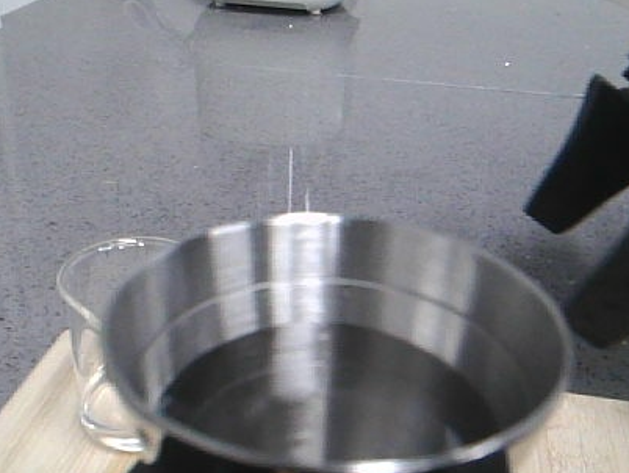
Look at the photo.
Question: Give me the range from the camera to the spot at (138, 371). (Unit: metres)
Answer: 0.086 metres

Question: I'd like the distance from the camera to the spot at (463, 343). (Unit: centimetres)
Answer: 9.4 centimetres

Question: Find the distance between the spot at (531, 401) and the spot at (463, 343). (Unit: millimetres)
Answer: 15 millimetres

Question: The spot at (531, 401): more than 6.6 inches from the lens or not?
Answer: No

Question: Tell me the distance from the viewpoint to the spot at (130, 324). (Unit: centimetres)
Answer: 8.6 centimetres

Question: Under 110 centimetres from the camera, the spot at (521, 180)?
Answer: Yes

